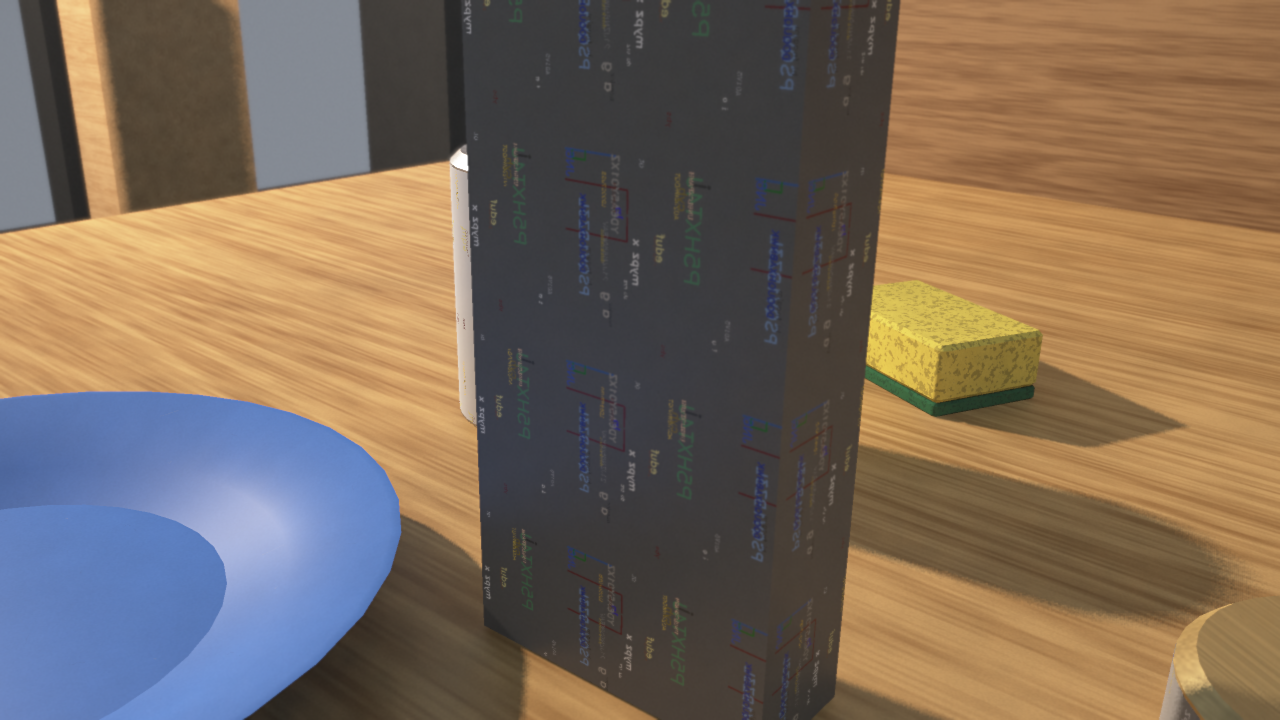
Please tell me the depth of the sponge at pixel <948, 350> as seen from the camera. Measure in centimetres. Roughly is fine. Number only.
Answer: 46
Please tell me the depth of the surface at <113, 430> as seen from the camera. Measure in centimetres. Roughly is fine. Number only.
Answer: 40
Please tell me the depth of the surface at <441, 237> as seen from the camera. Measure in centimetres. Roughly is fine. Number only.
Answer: 74
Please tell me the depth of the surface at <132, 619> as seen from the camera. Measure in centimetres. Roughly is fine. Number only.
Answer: 31
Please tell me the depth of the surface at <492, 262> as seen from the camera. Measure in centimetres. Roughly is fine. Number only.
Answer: 27
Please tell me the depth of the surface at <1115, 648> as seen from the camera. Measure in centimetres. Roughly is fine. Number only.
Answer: 31
